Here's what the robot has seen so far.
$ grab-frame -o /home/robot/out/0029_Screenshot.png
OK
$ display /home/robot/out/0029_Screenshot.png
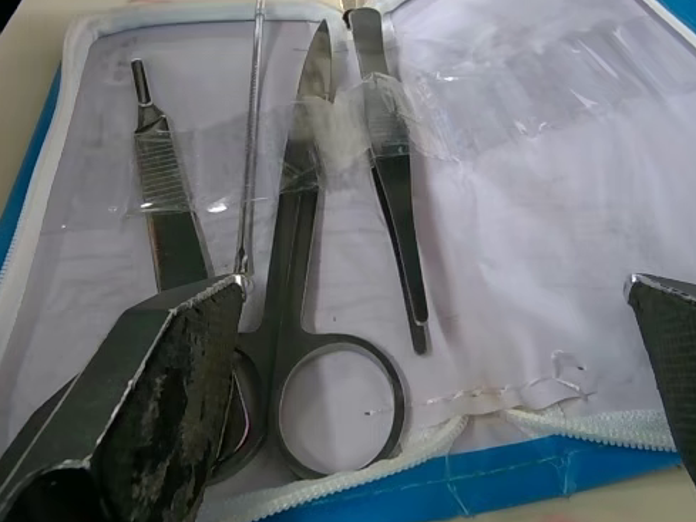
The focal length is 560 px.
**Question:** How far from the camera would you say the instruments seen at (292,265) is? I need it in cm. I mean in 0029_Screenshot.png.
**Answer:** Somewhere near 10.8 cm.

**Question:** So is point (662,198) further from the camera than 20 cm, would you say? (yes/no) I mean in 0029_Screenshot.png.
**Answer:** No.

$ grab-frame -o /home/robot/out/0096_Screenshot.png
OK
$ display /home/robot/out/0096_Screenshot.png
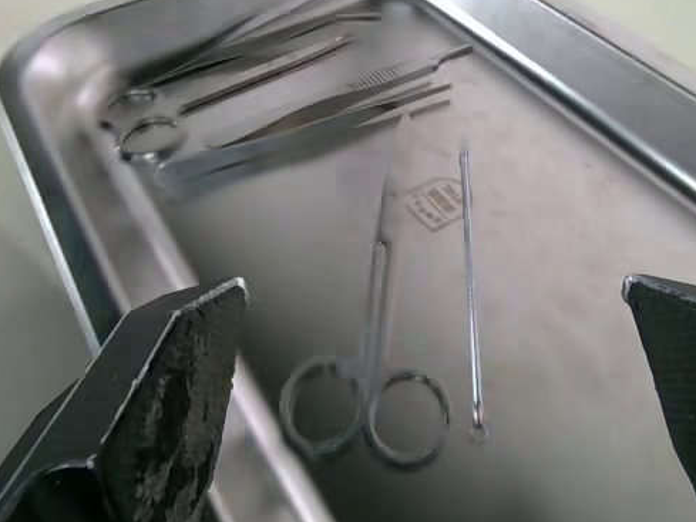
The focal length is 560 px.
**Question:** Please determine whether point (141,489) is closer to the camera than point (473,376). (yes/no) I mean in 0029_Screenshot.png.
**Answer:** Yes.

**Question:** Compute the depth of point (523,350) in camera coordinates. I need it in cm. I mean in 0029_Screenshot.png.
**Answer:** Looks like 9.3 cm.

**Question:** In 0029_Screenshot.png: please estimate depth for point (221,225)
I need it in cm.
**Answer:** Depth: 11.6 cm.

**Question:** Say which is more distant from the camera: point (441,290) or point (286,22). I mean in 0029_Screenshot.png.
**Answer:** Probably point (286,22).

